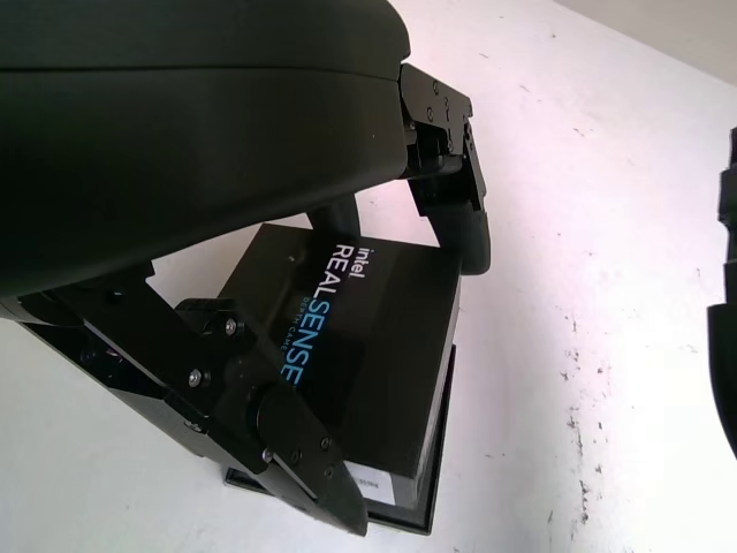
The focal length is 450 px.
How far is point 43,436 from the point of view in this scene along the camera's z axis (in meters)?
0.196

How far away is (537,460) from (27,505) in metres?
0.258

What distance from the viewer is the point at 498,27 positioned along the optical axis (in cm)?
46.3

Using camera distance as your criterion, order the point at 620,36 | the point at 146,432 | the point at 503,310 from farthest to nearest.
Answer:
1. the point at 620,36
2. the point at 503,310
3. the point at 146,432

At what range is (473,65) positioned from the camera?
418mm

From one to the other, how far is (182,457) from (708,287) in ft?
1.386

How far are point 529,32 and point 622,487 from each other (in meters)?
0.435

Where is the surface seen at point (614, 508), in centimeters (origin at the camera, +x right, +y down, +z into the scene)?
(15.2, 14.5, 27.6)

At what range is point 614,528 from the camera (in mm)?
270

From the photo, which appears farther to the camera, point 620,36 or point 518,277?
point 620,36

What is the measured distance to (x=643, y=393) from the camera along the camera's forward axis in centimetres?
32.1

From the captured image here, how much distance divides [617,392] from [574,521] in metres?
0.096

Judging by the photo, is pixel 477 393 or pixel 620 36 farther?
pixel 620 36

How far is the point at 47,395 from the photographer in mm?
203

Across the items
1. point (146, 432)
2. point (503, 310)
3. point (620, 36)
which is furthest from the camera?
point (620, 36)

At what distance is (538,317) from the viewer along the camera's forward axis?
31.3 centimetres

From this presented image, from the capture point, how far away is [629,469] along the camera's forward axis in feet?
0.954

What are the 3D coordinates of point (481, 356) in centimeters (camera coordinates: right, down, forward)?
(7.2, 5.3, 28.6)

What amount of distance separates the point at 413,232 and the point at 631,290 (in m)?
0.192

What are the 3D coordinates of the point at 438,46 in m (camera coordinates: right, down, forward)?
(0.066, -0.210, 0.418)

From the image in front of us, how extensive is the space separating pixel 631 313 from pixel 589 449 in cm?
11.9

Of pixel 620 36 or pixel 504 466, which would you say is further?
pixel 620 36

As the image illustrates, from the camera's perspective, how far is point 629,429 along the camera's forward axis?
304 millimetres
